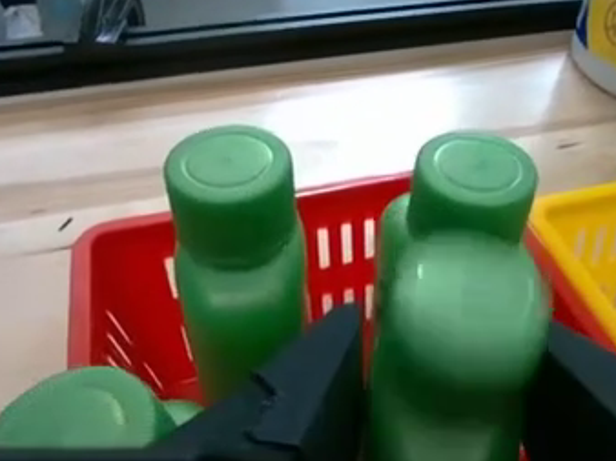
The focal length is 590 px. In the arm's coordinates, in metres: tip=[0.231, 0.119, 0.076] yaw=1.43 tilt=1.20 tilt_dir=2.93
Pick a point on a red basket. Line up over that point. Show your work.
Red basket: pixel (119, 294)
Going straight down, the gripper lands at: (432, 336)
Offset right in the image: about -0.073 m
Offset up in the image: about 0.035 m
Image right, in the arm's axes = (cos(yaw), sin(yaw)) = (cos(1.43), sin(1.43)) = (0.140, 0.990)
Image up, in the arm's axes = (-sin(yaw), cos(yaw)) = (-0.990, 0.140)
Move = offset right * image right + offset up * image up = -0.073 * (0.140, 0.990) + 0.035 * (-0.990, 0.140) = (-0.045, -0.067) m
New position = tip + move = (0.231, 0.119) + (-0.045, -0.067) = (0.186, 0.052) m
Length of the move = sqrt((-0.045)^2 + (-0.067)^2) = 0.081 m
Lined up already (within 0.02 m)? 0.081 >= 0.02, so no
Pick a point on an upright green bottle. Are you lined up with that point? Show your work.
Upright green bottle: pixel (451, 354)
Going straight down, the gripper lands at: (432, 336)
Offset right in the image: about -0.004 m
Offset up in the image: about -0.022 m
Image right, in the arm's axes = (cos(yaw), sin(yaw)) = (cos(1.43), sin(1.43)) = (0.140, 0.990)
Image up, in the arm's axes = (-sin(yaw), cos(yaw)) = (-0.990, 0.140)
Move = offset right * image right + offset up * image up = -0.004 * (0.140, 0.990) + (-0.022) * (-0.990, 0.140) = (0.021, -0.007) m
New position = tip + move = (0.231, 0.119) + (0.021, -0.007) = (0.252, 0.112) m
Length of the move = sqrt(0.021^2 + (-0.007)^2) = 0.022 m
Lined up (within 0.02 m)? 0.022 >= 0.02, so no
